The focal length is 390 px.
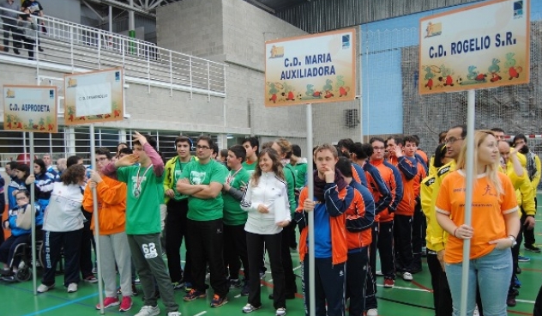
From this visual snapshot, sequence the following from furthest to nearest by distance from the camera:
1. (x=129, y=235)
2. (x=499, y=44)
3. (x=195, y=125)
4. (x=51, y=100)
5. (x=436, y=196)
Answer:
1. (x=195, y=125)
2. (x=51, y=100)
3. (x=129, y=235)
4. (x=436, y=196)
5. (x=499, y=44)

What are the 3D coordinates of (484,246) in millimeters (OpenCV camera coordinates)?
(1281, 529, 2387)

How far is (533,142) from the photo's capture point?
546 inches

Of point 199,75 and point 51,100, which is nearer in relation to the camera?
point 51,100

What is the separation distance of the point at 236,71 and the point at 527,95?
10.4 metres

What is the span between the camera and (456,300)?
2555 millimetres

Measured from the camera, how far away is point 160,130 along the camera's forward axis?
11935 mm

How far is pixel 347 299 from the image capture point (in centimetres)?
422

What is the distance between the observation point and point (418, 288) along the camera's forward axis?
4.66m

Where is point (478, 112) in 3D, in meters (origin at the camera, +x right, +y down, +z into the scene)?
(7.68, -1.67, 14.72)

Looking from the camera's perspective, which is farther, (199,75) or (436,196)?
(199,75)

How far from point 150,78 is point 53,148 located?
12.9 feet

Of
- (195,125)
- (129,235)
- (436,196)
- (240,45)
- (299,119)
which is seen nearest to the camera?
(436,196)

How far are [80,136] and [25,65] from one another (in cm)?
212

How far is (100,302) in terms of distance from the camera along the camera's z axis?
13.4ft

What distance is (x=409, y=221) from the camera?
4968 millimetres

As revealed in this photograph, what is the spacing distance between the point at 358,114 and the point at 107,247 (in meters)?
14.3

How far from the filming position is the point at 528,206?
4.49 meters

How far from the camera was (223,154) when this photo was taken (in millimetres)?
6329

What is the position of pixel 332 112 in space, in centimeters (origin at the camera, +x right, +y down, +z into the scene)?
(280, -206, 1802)

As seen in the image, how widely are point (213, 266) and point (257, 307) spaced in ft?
2.08

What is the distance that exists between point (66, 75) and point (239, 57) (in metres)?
11.3

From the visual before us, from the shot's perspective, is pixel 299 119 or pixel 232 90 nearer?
pixel 232 90
